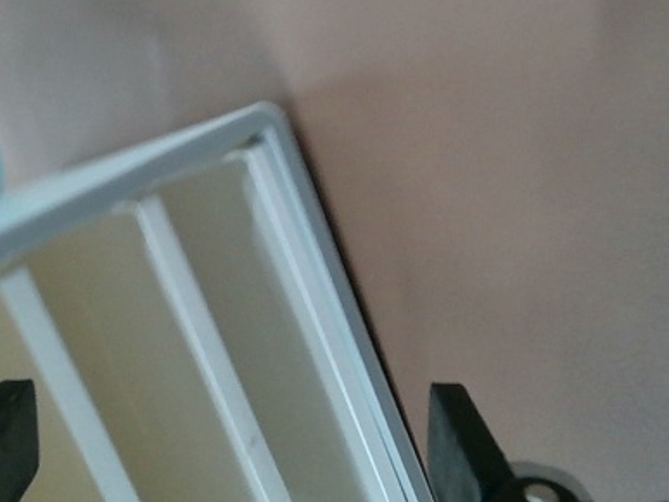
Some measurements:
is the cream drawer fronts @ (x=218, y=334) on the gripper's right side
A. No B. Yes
A

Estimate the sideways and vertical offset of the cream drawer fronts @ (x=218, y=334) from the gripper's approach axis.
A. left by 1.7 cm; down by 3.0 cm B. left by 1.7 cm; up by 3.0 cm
A

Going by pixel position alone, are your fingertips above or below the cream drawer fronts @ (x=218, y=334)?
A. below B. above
A

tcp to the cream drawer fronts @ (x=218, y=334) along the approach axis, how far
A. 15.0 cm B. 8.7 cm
A

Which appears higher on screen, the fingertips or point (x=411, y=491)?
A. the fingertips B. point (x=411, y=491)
A

